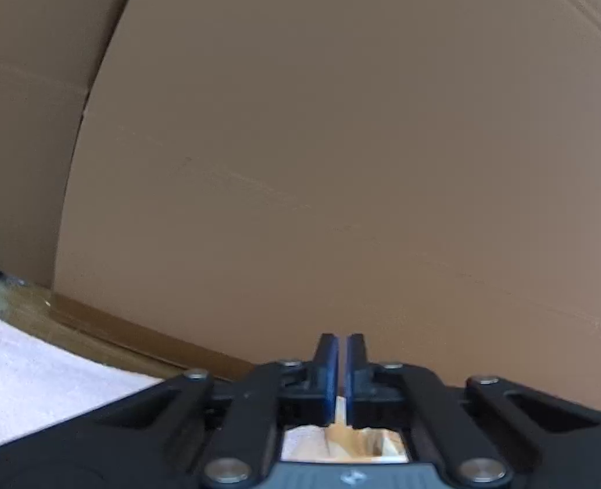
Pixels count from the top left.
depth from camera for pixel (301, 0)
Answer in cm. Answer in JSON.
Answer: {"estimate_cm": 22.0}
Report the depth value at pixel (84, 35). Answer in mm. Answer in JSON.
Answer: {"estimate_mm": 237}
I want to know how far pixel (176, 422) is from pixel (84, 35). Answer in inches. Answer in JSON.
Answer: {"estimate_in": 10.4}
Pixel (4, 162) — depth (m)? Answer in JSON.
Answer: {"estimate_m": 0.268}
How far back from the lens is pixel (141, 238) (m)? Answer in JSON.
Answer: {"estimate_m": 0.281}
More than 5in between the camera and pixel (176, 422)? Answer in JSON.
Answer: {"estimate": false}
